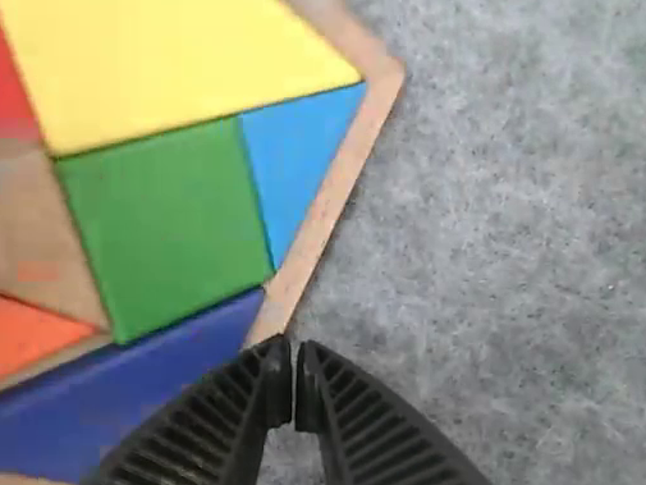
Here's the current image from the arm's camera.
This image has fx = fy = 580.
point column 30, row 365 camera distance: 11 cm.
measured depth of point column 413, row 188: 14 cm.
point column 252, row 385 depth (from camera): 11 cm.
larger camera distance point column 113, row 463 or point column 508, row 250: Point column 508, row 250.
